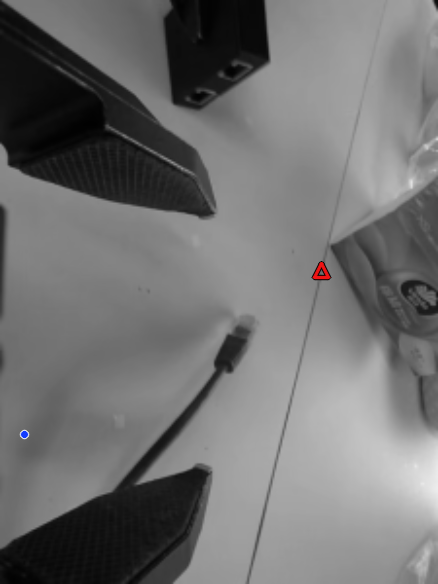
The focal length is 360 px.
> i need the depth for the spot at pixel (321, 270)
Around 0.252 metres.
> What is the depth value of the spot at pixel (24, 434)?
It's 0.116 metres away.
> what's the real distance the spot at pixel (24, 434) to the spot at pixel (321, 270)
Just about 0.201 metres.
